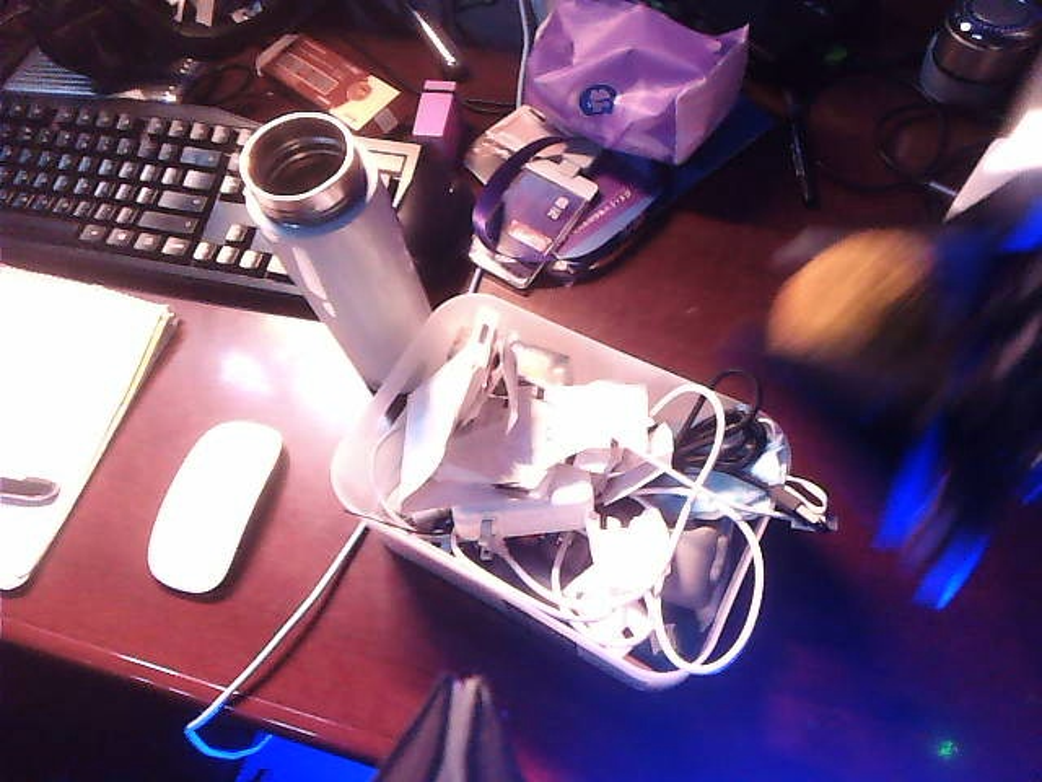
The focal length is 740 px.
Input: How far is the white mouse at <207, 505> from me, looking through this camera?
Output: 19.0 inches.
